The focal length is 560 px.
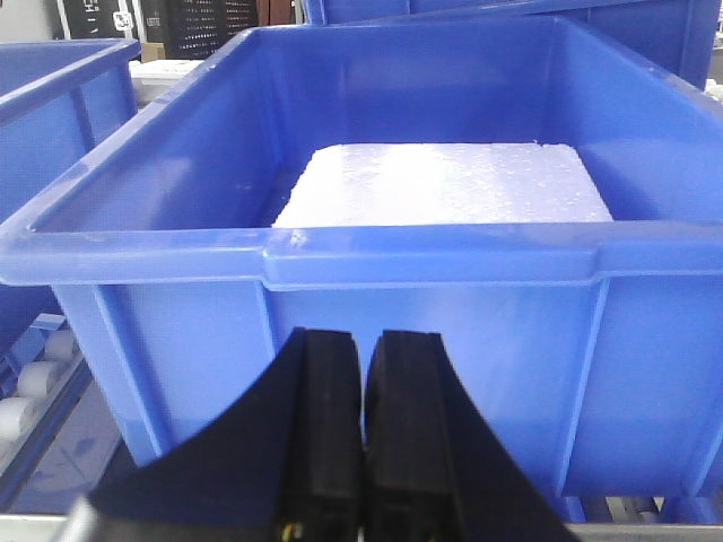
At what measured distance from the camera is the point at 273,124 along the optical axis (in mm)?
646

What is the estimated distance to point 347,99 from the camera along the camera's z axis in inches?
25.20

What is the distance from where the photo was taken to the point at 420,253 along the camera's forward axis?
0.654 ft

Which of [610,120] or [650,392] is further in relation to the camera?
[610,120]

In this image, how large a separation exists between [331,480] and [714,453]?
0.27 metres

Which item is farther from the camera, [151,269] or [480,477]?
[151,269]

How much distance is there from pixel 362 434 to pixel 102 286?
174 mm

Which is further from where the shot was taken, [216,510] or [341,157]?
[341,157]

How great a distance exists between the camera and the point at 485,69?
0.61 meters

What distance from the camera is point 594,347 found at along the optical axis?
0.24 meters

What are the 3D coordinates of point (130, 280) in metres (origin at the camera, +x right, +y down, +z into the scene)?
(-0.083, 0.012, 0.216)

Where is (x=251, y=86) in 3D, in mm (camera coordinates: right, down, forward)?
(-98, -166, 576)

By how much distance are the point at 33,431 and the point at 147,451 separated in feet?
0.40

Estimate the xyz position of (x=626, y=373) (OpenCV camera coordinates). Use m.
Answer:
(0.124, 0.056, 0.252)

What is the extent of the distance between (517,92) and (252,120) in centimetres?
29.1

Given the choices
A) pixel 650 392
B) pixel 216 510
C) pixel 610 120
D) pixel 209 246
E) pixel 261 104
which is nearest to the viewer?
pixel 216 510

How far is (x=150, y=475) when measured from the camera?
0.07m

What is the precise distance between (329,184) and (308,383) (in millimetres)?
381

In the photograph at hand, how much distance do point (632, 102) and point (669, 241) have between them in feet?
0.78

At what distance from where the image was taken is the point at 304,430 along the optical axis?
83 mm

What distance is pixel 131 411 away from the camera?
277 millimetres

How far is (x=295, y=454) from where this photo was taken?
76mm

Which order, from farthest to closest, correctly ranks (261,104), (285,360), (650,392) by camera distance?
(261,104)
(650,392)
(285,360)
